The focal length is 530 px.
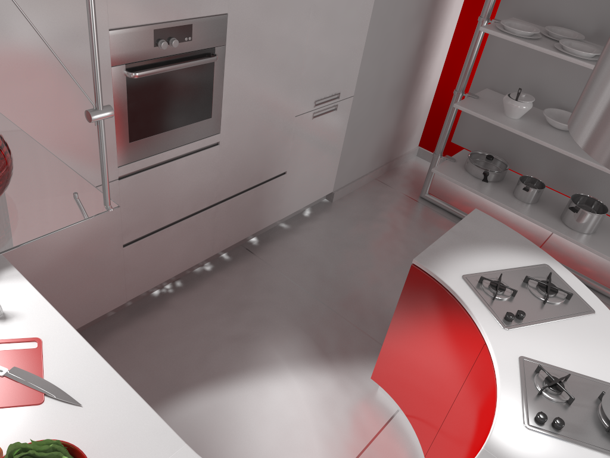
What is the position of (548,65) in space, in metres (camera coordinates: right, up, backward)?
(1.68, 1.12, -3.63)

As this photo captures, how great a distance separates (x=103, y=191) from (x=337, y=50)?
251cm

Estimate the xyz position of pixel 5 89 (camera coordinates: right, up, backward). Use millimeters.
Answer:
(-1013, 470, -1784)

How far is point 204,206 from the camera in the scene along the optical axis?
2906 mm

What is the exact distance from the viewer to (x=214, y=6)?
7.51 feet

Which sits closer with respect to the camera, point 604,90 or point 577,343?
point 604,90

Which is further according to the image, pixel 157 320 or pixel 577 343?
pixel 157 320

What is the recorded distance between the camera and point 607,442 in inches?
62.9

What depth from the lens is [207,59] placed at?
2354 mm

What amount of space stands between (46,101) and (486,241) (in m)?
1.89

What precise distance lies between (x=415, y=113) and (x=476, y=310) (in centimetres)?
281

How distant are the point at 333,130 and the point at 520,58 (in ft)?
4.72

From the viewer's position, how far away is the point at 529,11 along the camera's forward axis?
11.7 ft

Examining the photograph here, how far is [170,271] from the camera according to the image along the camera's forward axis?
2961 mm

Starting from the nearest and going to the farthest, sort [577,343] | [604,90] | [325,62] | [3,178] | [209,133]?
[3,178], [604,90], [577,343], [209,133], [325,62]

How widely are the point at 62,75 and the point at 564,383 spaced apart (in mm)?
2046

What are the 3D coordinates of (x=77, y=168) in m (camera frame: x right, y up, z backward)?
(-0.93, 0.25, -2.16)

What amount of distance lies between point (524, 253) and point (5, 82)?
2.15 metres

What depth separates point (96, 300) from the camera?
2.62 m

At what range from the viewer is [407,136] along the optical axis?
15.0 feet

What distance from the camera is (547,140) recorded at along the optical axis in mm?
3298

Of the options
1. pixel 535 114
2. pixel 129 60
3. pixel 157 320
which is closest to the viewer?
pixel 129 60

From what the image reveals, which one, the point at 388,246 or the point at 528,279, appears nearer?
the point at 528,279
